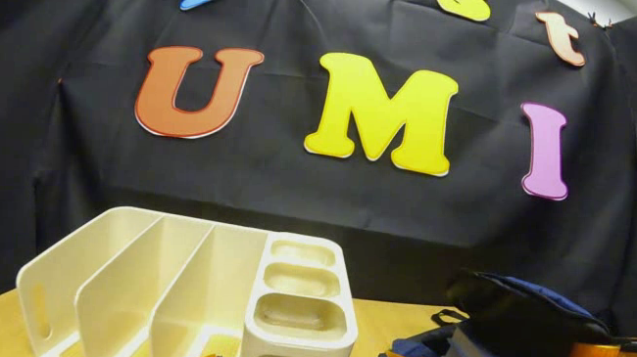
point [547, 83] vs point [60, 173] farther: Point [547, 83]
point [50, 137] depth (from camera): 57.6cm
estimated depth of point [58, 139]: 58.8cm
point [285, 195] depth from viewpoint: 64.1cm
camera range to point [74, 156]: 60.1cm
point [188, 23] depth value: 66.2cm
